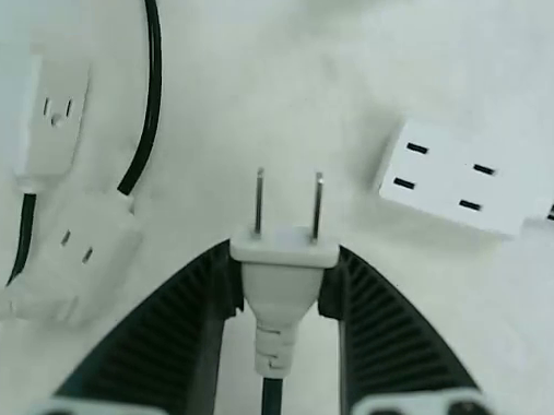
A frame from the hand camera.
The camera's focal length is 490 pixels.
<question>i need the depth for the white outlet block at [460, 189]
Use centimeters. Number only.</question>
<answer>15.1</answer>
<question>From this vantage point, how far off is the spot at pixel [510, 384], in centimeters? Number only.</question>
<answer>17.1</answer>
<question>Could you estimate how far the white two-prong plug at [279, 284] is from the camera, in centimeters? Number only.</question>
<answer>12.3</answer>
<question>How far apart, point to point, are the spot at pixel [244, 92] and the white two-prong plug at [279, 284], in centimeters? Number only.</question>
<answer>9.8</answer>
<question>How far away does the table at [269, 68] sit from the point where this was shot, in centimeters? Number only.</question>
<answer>19.1</answer>
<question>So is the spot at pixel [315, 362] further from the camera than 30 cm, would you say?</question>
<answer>No.</answer>
